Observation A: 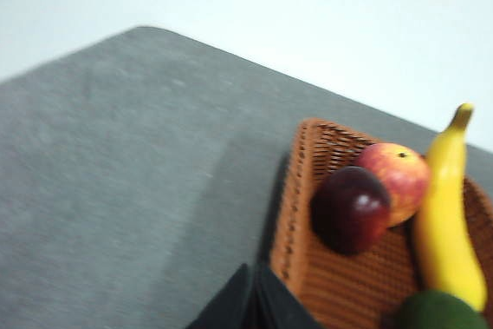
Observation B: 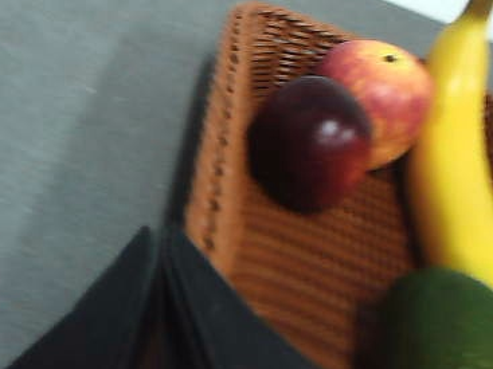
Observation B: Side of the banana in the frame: right.
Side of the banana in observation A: right.
